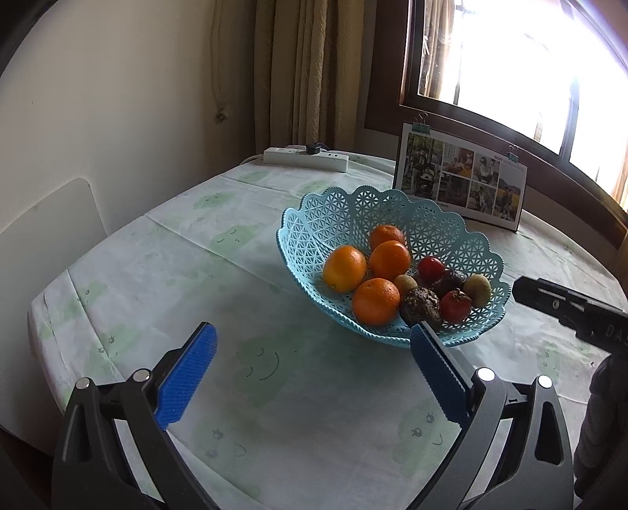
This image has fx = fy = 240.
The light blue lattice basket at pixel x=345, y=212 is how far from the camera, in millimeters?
276
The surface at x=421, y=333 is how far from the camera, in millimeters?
97
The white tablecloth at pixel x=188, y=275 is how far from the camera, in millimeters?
220
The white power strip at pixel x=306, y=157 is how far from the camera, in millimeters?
481
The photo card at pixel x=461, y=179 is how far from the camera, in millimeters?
352
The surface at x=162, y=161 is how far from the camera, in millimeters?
552
